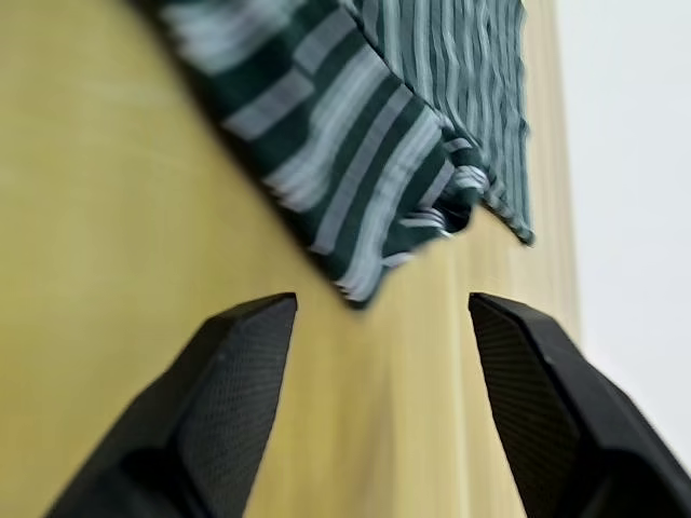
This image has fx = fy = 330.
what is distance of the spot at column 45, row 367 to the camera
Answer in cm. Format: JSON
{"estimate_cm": 8}

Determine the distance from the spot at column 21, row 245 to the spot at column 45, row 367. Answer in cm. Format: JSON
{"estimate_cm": 3}

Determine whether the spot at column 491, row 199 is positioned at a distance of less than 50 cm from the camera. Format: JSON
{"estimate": true}

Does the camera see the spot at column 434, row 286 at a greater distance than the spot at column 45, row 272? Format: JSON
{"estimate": true}

